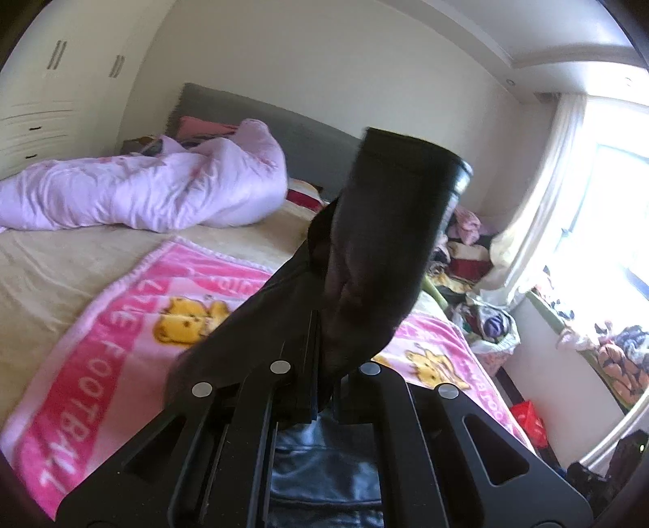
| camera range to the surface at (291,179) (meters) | 1.80 |
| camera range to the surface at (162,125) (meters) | 1.72 |
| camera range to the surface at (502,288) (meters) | 1.55 |
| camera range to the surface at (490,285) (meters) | 1.65 |
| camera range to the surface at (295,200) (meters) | 1.65 |
